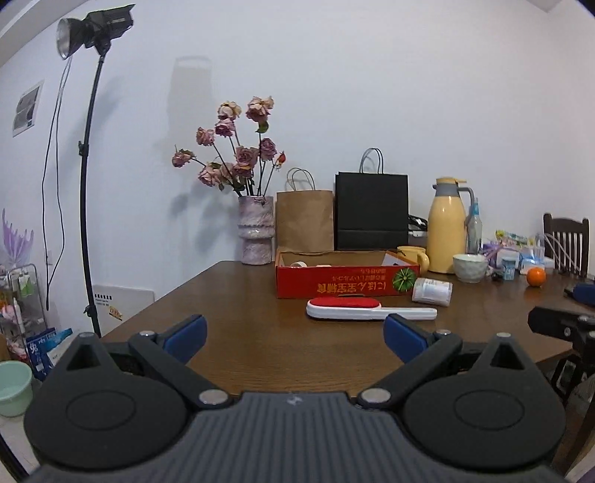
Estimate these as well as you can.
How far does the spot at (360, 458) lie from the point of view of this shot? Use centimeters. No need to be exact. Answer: 4 cm
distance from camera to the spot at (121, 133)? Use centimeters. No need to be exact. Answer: 104 cm
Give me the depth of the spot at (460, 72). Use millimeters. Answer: 925 mm
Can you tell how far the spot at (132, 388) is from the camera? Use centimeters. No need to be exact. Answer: 5 cm
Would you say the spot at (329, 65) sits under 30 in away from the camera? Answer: nope
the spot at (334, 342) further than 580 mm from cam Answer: nope
